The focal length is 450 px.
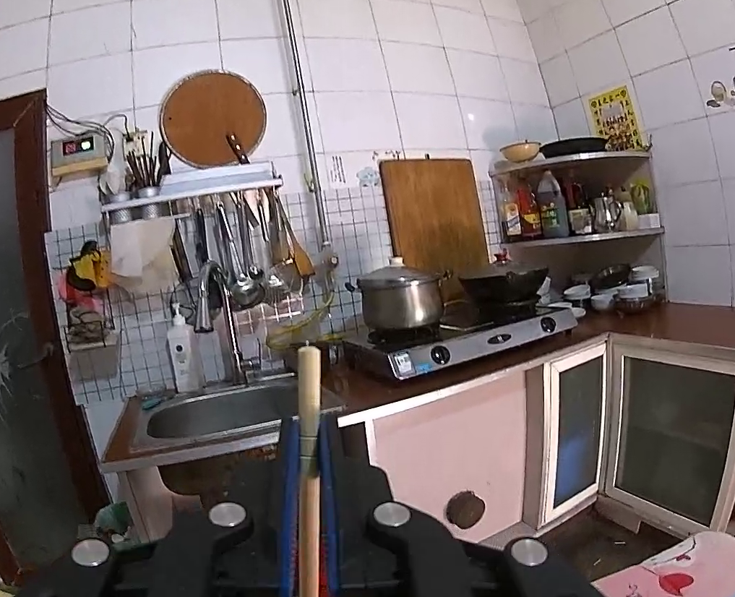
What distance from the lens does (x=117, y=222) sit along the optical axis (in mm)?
1182

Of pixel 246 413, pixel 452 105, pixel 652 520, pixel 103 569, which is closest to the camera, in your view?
pixel 103 569

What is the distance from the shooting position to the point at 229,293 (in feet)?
4.353

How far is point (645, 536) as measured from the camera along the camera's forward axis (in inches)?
47.71

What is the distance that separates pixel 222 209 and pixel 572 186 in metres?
1.408

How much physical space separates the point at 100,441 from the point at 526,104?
2337 millimetres

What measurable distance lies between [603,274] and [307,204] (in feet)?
4.359

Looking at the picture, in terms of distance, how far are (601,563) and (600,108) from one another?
186.6 cm

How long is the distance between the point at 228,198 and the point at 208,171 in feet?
0.378

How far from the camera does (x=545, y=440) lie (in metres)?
1.260

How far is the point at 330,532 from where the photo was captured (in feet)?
0.250

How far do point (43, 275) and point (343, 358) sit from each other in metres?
1.049

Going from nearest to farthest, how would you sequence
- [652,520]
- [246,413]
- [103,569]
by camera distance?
[103,569] < [246,413] < [652,520]

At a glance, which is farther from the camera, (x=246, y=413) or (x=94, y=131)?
(x=94, y=131)

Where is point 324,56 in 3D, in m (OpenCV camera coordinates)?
(-0.138, -0.938, 1.543)

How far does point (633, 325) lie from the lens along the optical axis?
1360 millimetres

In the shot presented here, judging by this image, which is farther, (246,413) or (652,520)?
(652,520)

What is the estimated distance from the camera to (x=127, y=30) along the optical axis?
1.240 meters

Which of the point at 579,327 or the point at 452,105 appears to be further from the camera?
the point at 452,105

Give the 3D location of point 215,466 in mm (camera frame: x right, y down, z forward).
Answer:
(-347, 393, 942)

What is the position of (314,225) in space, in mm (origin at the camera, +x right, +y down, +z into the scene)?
(-182, -252, 1522)

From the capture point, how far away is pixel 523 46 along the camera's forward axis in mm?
1975

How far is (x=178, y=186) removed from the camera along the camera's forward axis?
1296 mm
